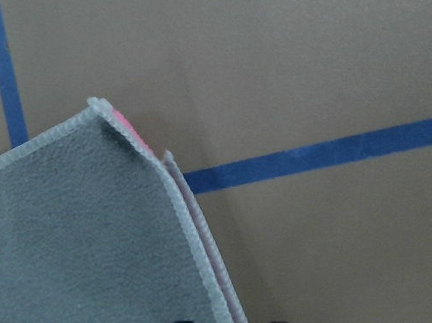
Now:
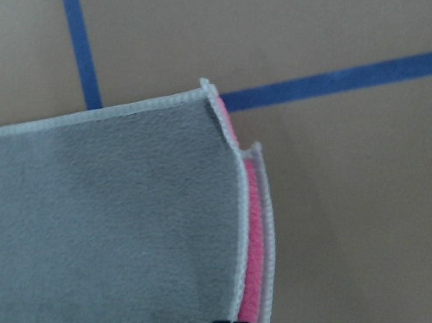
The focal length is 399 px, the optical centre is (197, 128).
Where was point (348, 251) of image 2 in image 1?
out of view
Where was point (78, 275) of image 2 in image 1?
out of view
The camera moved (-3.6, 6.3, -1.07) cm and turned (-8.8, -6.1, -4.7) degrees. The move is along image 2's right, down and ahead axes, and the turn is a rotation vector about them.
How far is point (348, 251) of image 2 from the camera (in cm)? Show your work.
Match in image 1: out of view, so can't triangulate
Estimated depth ~ 19.1 cm
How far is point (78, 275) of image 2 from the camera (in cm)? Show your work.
Match in image 1: out of view, so can't triangulate
Estimated depth ~ 21.4 cm
